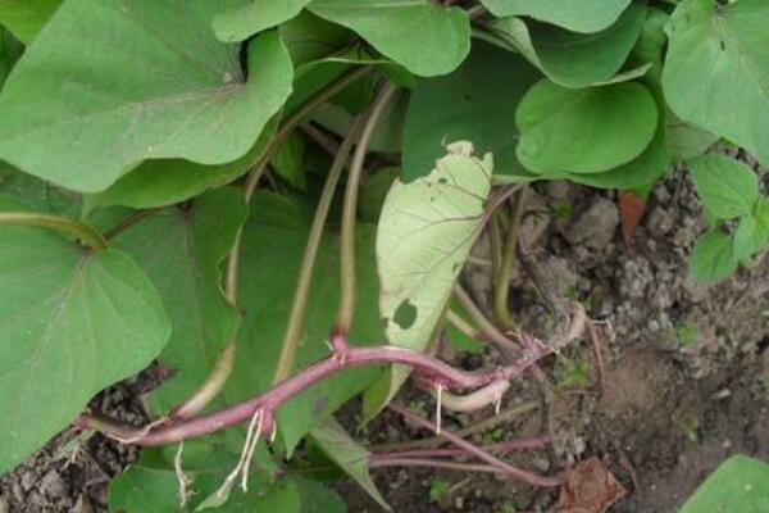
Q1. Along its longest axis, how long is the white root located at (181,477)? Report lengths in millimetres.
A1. 24 millimetres.

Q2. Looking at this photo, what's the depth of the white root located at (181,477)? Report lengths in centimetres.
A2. 70.7 centimetres.

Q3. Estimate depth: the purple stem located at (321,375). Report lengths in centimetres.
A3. 72.0 centimetres.

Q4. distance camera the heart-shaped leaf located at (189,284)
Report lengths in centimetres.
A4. 77.2 centimetres.

